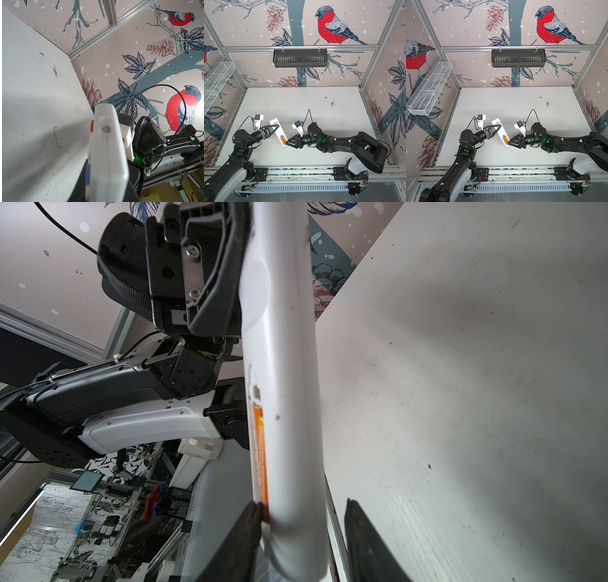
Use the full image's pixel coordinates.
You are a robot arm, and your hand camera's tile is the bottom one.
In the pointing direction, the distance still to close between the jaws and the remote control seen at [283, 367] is 0.6 centimetres.
